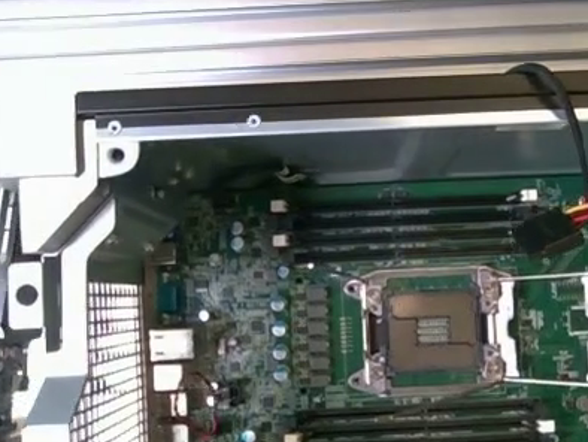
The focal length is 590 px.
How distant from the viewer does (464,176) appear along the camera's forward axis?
350mm

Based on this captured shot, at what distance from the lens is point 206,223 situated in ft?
1.215

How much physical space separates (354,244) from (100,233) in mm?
166

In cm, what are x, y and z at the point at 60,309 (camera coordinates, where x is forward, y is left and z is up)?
(23.2, 8.9, -3.4)

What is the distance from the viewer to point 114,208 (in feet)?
0.769

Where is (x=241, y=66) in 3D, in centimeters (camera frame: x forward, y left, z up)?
(39.9, 3.4, 10.0)

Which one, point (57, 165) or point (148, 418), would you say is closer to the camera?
point (57, 165)

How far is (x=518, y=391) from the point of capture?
1.104 feet

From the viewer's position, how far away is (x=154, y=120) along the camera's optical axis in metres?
0.221

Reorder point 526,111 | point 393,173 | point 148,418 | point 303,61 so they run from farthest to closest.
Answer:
point 303,61 > point 393,173 > point 148,418 > point 526,111

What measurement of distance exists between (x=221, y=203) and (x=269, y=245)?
40mm

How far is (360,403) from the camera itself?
1.135 ft

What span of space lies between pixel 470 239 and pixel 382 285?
0.199 feet

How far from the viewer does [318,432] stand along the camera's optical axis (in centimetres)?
34.3

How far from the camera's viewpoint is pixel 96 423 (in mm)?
264

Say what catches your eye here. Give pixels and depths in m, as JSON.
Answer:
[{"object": "green motherboard", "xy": [558, 314], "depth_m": 0.341}]

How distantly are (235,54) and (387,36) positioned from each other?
10.0 cm

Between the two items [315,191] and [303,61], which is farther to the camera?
[303,61]
